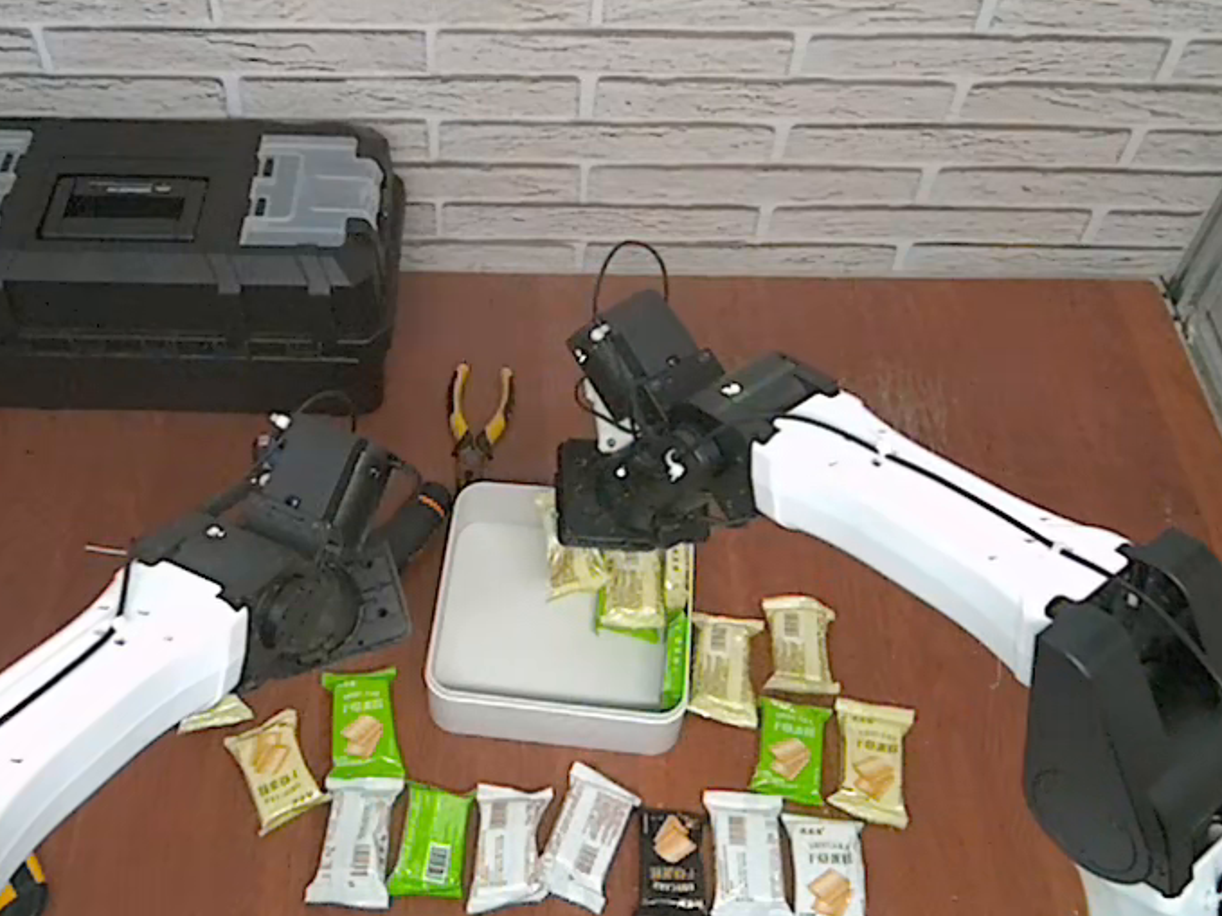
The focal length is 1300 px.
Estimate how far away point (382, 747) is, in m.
0.922
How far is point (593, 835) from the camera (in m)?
0.885
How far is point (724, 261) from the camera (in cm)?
125.9
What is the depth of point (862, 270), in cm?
126.5
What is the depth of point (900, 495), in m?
0.608
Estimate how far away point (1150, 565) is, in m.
0.544
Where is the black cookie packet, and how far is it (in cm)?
(673, 850), 87.5 cm
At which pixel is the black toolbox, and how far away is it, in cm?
(193, 267), 100.7 cm
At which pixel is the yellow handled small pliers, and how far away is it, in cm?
(470, 459), 109.2 cm
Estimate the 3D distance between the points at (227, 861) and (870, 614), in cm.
50.8
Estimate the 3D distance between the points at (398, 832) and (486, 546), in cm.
24.6
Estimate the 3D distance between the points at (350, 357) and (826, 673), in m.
0.436
